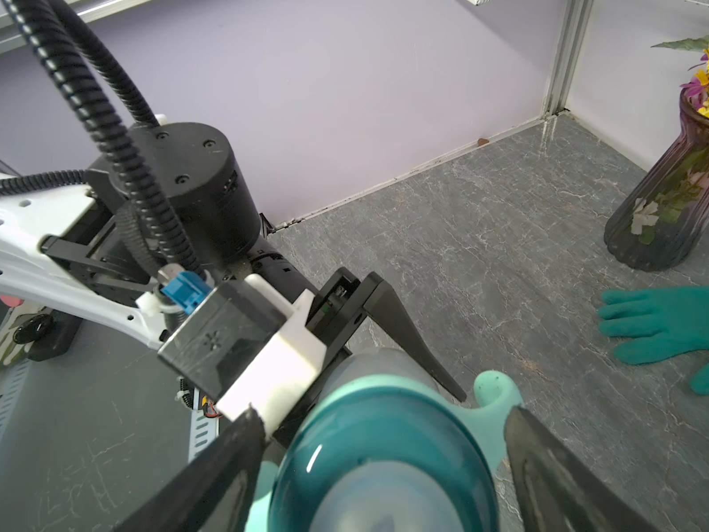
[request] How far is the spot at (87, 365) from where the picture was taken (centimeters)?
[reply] 58.4 centimeters.
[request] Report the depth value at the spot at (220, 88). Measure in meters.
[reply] 0.494 meters.
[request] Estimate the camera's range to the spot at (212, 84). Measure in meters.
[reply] 0.490 meters.
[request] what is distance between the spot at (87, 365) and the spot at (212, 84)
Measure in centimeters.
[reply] 50.8 centimeters.
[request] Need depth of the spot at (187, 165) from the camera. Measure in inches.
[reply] 6.3 inches.
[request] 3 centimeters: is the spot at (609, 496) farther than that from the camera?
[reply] Yes.
